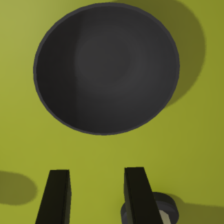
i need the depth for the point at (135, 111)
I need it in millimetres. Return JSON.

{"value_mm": 313}

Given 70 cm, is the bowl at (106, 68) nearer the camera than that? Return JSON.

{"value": true}

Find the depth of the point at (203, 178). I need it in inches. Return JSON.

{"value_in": 16.8}

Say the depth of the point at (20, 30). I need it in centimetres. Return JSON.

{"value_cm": 28.2}

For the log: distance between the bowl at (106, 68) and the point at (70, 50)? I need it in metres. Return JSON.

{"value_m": 0.044}

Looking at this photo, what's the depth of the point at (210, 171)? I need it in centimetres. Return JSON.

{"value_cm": 42.1}

